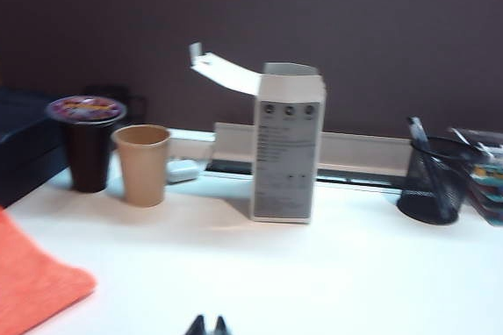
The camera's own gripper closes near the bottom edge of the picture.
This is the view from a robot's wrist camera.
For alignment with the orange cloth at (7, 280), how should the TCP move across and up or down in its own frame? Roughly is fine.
22 cm left and 19 cm down
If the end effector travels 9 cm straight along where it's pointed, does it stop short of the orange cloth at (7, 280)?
yes
